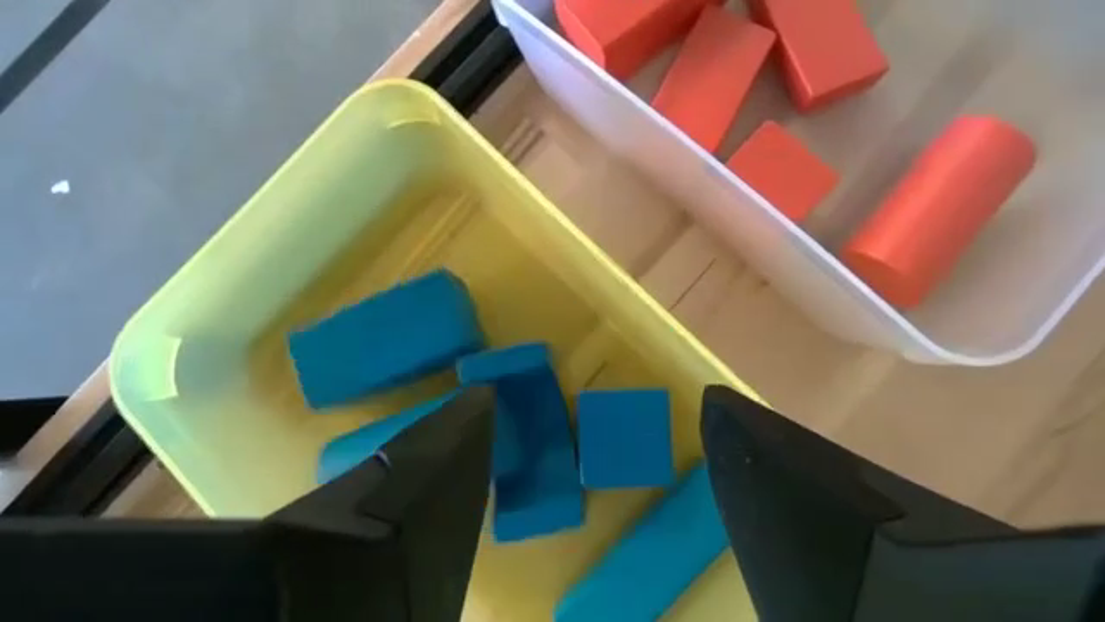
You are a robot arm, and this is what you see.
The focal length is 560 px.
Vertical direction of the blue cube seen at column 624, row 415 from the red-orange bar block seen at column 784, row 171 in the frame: down
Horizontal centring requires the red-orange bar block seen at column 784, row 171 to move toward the left.
